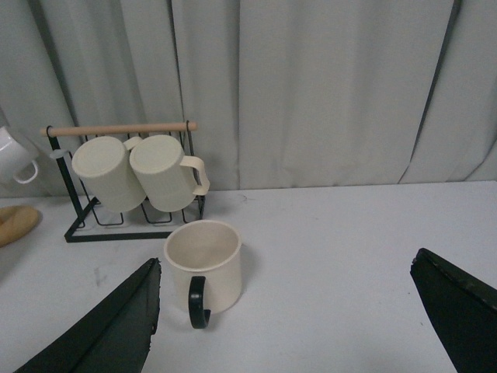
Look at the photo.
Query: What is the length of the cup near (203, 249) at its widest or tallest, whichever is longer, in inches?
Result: Estimated 4.6 inches.
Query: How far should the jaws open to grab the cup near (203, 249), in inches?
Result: Something like 3.2 inches.
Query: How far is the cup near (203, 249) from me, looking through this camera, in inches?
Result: The camera is 17.2 inches from the cup near (203, 249).
